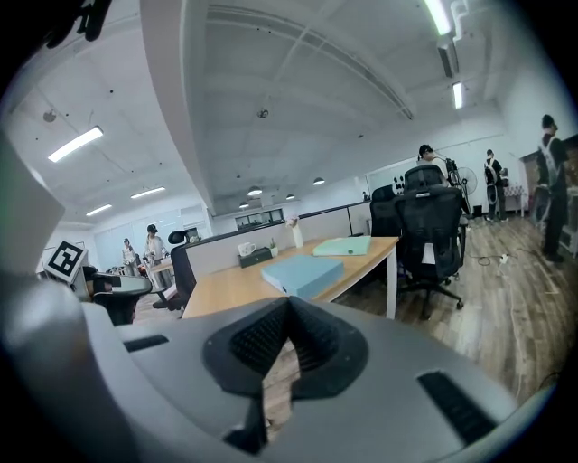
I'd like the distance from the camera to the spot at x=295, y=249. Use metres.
1.1 m
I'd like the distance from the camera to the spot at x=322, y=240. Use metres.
1.2 m
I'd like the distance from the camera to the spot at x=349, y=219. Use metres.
1.7 m
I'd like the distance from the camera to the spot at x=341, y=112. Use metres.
2.8 m
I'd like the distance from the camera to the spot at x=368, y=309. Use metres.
1.2 m
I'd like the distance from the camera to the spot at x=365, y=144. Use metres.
4.2 m
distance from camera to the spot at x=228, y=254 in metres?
1.0 m
